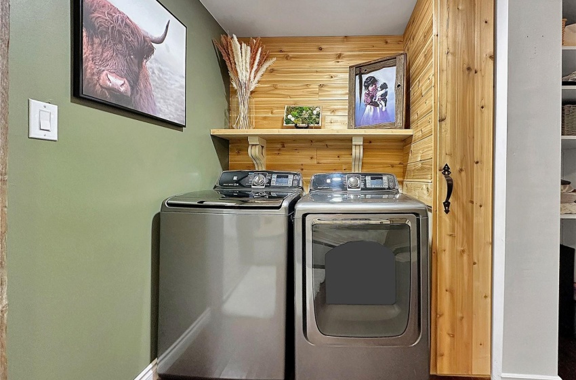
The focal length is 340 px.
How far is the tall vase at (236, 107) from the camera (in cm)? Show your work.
Endpoints: (233, 86), (232, 128)
Physical size ≈ 30.4 cm
Apparent size = √((233 - 232)² + (128 - 86)²) = 42 px
Distance = focal length × physical size / apparent size = 340 × 30.4 / 42 = 246.1 cm
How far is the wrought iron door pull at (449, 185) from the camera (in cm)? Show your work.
Endpoints: (446, 163), (449, 212)
Physical size ≈ 24.8 cm
Apparent size = √((449 - 446)² + (212 - 163)²) = 49 px
Distance = focal length × physical size / apparent size = 340 × 24.8 / 49 = 172.1 cm
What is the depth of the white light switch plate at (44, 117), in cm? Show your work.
Endpoints: (41, 101), (41, 139)
Physical size ≈ 12.1 cm
Apparent size = 139 - 101 = 38 px
Distance = focal length × physical size / apparent size = 340 × 12.1 / 38 = 108.3 cm
